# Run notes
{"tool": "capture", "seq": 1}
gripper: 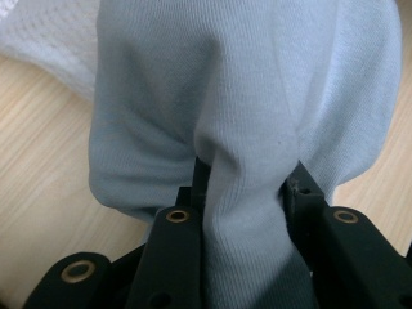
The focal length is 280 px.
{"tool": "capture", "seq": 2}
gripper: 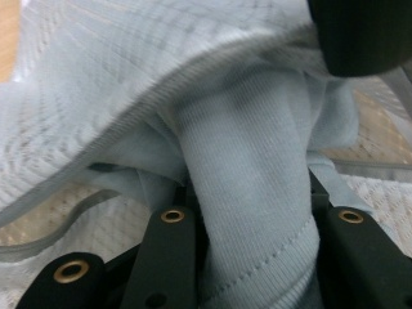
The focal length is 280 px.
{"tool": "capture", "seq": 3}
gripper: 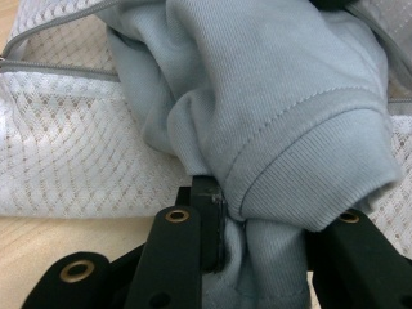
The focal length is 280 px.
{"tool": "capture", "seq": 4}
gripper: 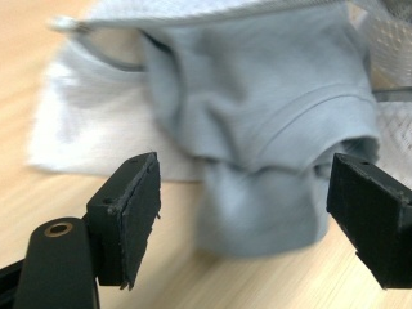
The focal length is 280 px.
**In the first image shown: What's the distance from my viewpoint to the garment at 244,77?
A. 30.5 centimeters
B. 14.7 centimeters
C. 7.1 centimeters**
C.

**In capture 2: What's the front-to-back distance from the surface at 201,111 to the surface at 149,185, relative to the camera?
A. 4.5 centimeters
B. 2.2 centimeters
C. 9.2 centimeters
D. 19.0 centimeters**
A.

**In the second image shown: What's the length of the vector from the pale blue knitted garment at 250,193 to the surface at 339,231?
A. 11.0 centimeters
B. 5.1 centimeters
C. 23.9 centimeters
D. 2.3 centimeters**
D.

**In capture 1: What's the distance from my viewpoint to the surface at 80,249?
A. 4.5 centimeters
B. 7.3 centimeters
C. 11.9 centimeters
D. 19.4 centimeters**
D.

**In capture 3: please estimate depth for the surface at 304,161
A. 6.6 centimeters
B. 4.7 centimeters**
A.

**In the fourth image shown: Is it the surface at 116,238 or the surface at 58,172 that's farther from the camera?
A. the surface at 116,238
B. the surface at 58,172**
B.

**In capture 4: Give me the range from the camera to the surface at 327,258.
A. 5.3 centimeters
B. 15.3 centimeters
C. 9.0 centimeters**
B.

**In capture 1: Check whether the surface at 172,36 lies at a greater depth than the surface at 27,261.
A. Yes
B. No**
B.

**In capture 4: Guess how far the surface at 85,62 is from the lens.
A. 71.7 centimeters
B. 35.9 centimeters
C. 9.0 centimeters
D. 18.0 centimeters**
D.

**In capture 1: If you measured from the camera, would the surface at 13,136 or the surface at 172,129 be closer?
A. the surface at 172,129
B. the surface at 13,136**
A.

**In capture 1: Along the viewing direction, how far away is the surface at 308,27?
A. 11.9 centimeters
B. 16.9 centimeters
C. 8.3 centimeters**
C.

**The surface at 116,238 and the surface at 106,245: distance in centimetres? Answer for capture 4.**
0.3 centimeters.

